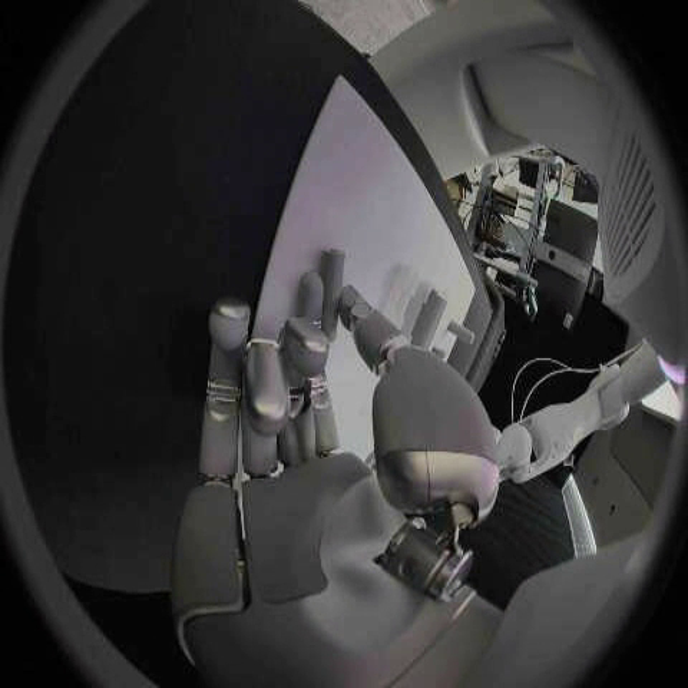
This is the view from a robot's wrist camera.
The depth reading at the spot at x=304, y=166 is 0.090 m.
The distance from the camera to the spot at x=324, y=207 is 0.107 m.
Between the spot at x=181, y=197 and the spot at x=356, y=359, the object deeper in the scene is the spot at x=356, y=359.
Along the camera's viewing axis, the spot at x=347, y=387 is 0.185 m out.
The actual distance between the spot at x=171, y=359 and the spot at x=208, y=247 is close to 0.058 m.
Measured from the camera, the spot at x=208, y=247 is 0.083 m away.
